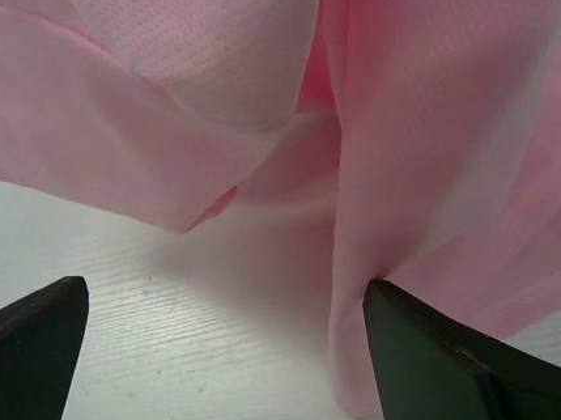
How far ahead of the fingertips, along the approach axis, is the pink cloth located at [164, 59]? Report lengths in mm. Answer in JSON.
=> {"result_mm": 8}
